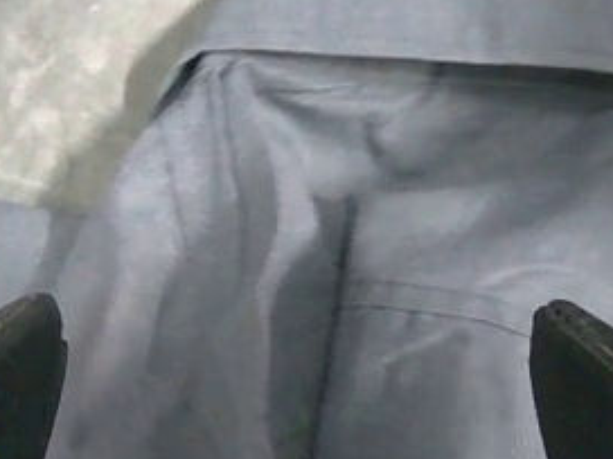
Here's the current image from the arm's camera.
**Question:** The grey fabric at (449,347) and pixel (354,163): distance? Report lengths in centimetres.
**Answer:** 8 cm.

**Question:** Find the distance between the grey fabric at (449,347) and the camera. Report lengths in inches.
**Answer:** 7 in.

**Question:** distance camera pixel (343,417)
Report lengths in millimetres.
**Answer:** 198 mm.

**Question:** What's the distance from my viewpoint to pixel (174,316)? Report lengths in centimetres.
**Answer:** 22 cm.

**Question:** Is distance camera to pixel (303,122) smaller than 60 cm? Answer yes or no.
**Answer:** Yes.

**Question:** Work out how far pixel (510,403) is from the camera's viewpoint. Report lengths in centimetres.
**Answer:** 18 cm.

